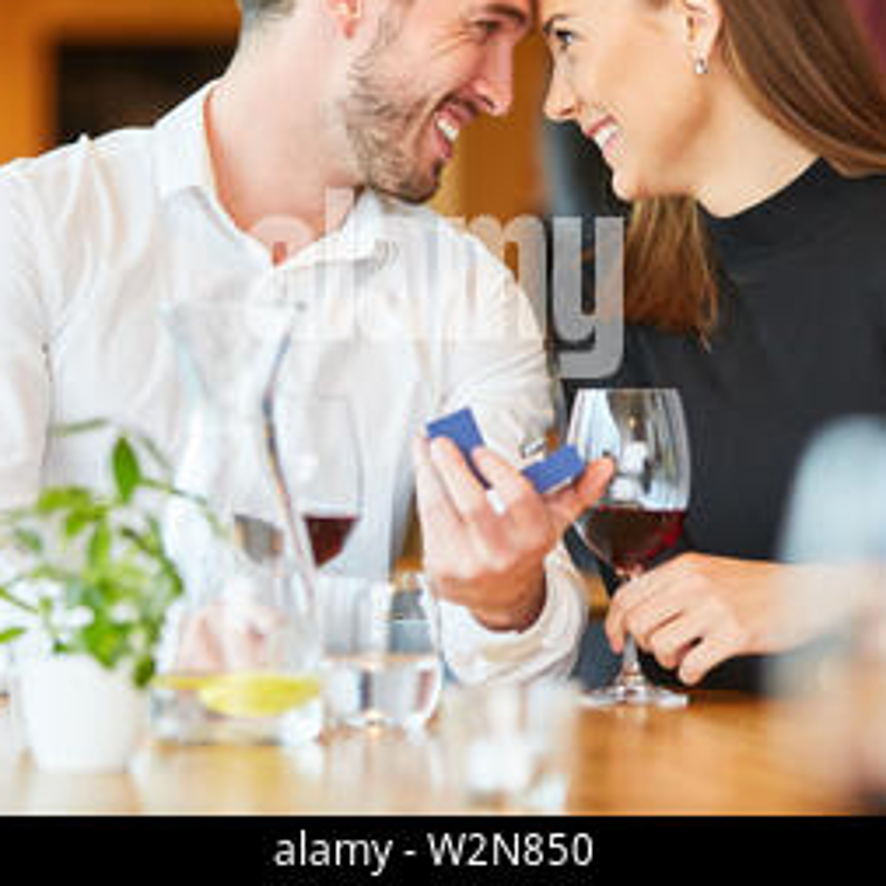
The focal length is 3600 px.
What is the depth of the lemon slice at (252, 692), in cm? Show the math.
Endpoints: (199, 695), (320, 695)
Actual span ≈ 7.0 cm
Span in pixels = 320 - 199 = 121 px
Distance from the camera = focal length × actual span / span in pixels = 3600 × 7.0 / 121 = 208.3 cm
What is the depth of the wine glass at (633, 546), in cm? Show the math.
Endpoints: (627, 388), (627, 704)
Actual span ≈ 20.6 cm
Span in pixels = 704 - 388 = 316 px
Distance from the camera = focal length × actual span / span in pixels = 3600 × 20.6 / 316 = 234.7 cm
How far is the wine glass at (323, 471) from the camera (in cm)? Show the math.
Endpoints: (311, 396), (330, 564)
Actual span ≈ 10.1 cm
Span in pixels = √((330 - 311)² + (564 - 396)²) = 169 px
Distance from the camera = focal length × actual span / span in pixels = 3600 × 10.1 / 169 = 215.1 cm
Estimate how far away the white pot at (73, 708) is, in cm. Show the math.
Endpoints: (15, 708), (150, 708)
Actual span ≈ 7.7 cm
Span in pixels = 150 - 15 = 135 px
Distance from the camera = focal length × actual span / span in pixels = 3600 × 7.7 / 135 = 205.3 cm
